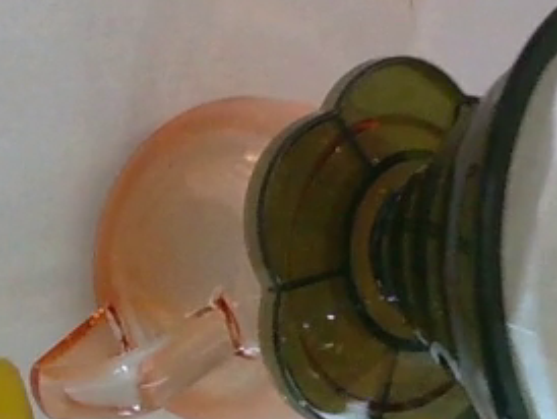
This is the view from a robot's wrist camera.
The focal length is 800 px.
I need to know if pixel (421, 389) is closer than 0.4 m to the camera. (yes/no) yes
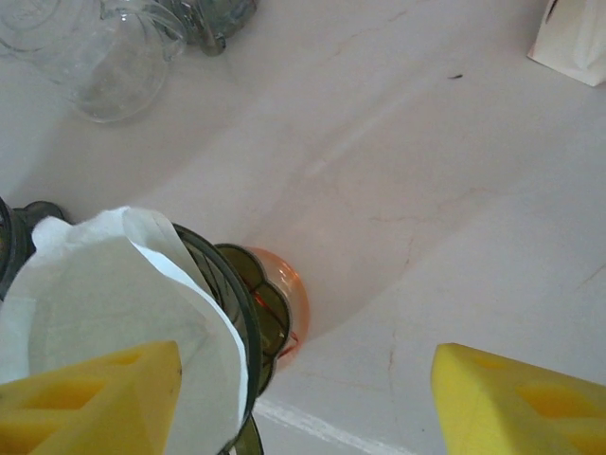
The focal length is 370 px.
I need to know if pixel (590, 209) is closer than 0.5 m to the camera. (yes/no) yes
